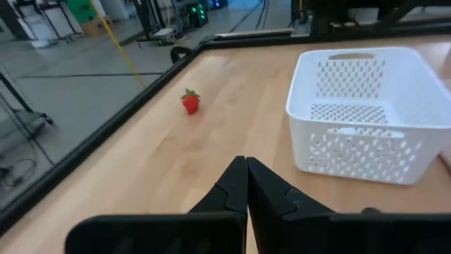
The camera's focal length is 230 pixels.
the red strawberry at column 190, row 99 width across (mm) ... 35
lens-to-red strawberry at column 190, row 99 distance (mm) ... 417
